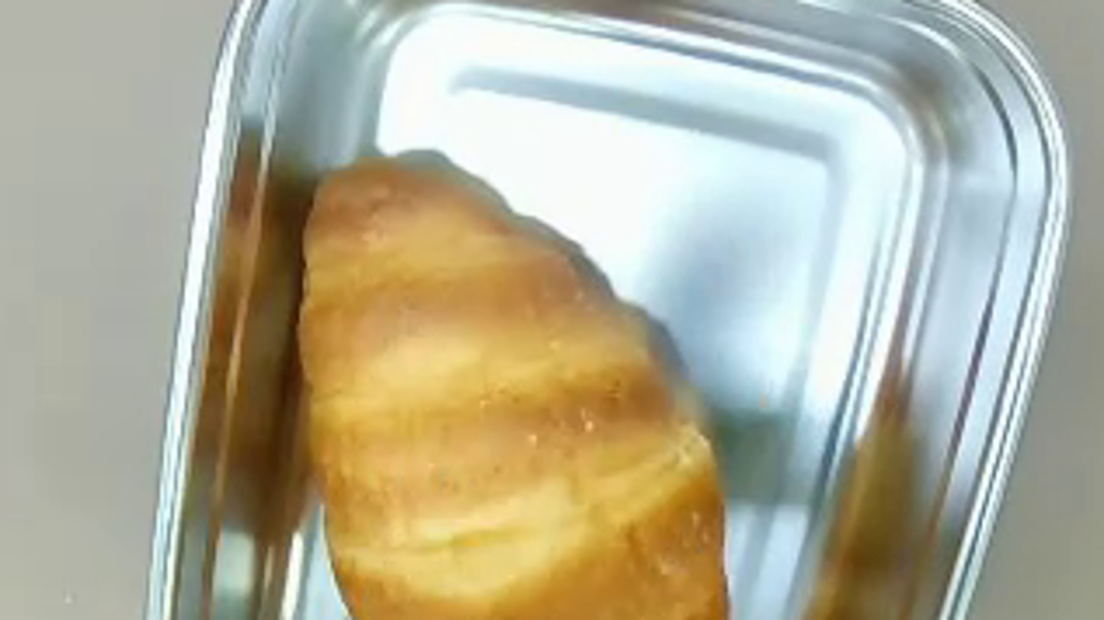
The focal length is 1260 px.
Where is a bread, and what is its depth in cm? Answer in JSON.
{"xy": [513, 461], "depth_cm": 19.4}
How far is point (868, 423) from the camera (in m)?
0.228
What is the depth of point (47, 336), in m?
0.256
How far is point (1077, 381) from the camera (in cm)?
22.6
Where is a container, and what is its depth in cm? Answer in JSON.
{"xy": [799, 155], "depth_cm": 22.2}
